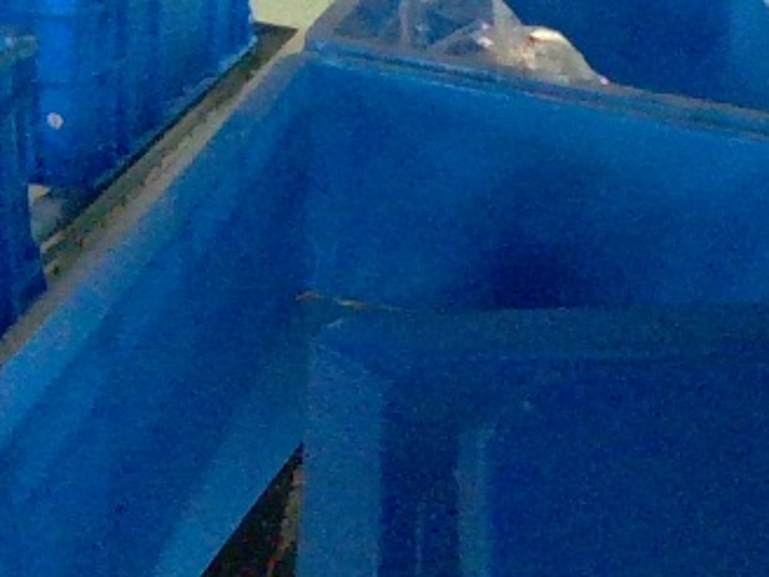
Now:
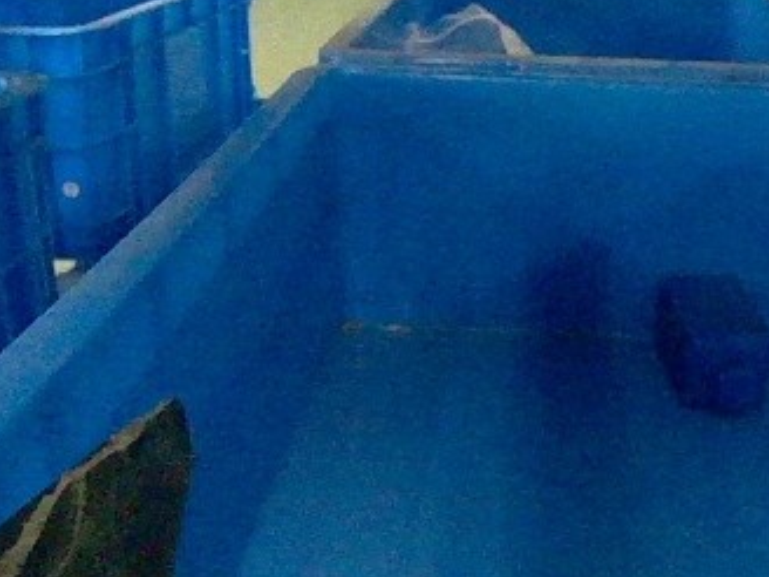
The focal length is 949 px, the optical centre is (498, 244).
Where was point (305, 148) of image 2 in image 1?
[278, 145]
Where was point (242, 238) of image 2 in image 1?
[202, 253]
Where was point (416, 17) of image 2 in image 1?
out of view
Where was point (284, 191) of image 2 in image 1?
[251, 193]
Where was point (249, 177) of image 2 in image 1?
[215, 194]
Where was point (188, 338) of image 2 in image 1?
[138, 363]
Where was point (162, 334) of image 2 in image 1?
[113, 368]
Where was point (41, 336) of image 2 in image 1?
out of view
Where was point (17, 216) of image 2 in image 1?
out of view
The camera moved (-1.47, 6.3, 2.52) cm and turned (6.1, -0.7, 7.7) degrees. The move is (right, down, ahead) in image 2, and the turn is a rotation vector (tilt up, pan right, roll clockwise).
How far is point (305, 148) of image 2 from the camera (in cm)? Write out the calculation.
Same point in image 1: (278, 145)
Lens distortion: small
Without the rotation = (278, 145) rotated by (-6.1, 0.7, -7.7) degrees = (287, 276)
Shift in y = 276 - 148 = 128 px
Pixels from centre = 276 - 244 = 32 px
Depth = (focal length * move down - pixels from centre * move ahead) / shift = (949 * 6.3 - 32 * 2.52) / 128 = (5978.7 - 80.64) / 128 = 5898.06 / 128 = 46.1 cm
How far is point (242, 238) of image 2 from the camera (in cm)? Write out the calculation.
Same point in image 1: (202, 253)
Lens distortion: small
Without the rotation = (202, 253) rotated by (-6.1, 0.7, -7.7) degrees = (223, 393)
Shift in y = 393 - 238 = 155 px
Pixels from centre = 393 - 244 = 149 px
Depth = (focal length * move down - pixels from centre * move ahead) / shift = (949 * 6.3 - 149 * 2.52) / 155 = (5978.7 - 375.48) / 155 = 5603.22 / 155 = 36.1 cm
